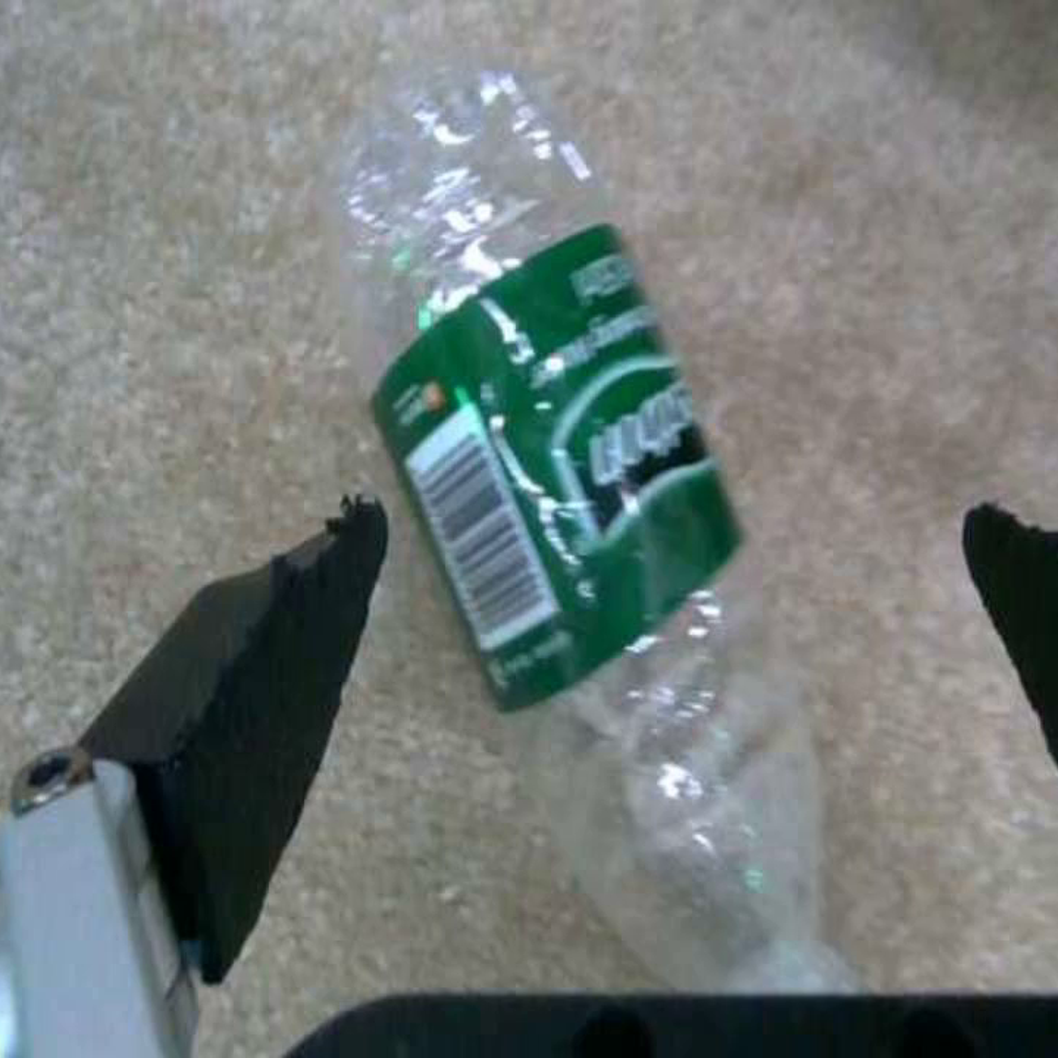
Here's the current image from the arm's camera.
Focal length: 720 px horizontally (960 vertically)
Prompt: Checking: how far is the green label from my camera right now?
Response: 12.9cm.

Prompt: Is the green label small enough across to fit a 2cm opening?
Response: No.

